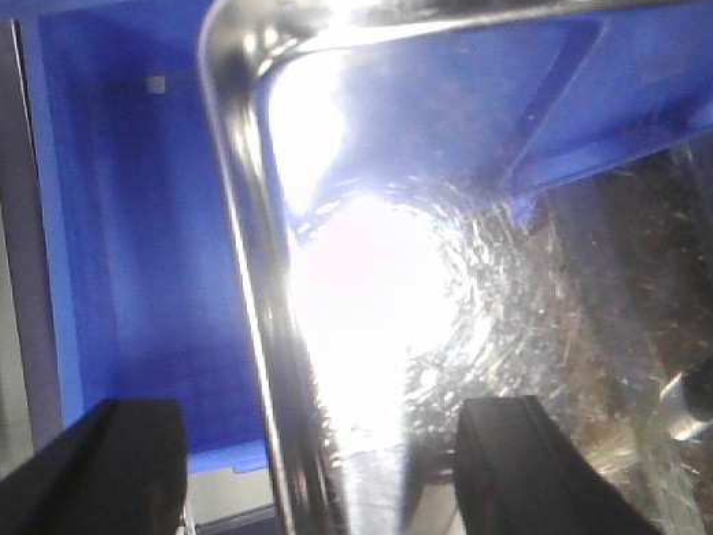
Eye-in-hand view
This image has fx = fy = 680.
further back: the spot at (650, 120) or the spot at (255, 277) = the spot at (650, 120)
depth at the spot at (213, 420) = 652 millimetres
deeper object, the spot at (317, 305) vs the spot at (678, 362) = the spot at (678, 362)
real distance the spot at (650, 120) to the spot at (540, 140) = 43 millimetres
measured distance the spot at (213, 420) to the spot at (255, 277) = 533 millimetres
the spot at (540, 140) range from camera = 205 millimetres
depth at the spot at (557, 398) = 200 millimetres
